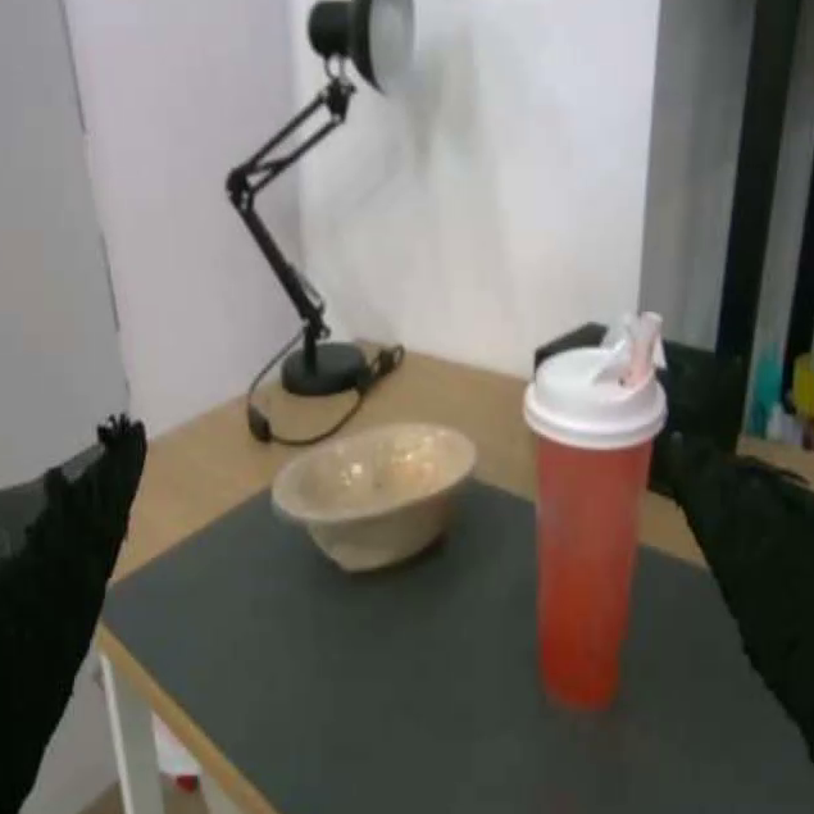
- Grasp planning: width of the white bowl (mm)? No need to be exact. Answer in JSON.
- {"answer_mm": 181}
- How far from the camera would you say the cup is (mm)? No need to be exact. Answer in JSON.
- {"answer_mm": 386}
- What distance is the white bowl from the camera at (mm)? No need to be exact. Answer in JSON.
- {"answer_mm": 575}
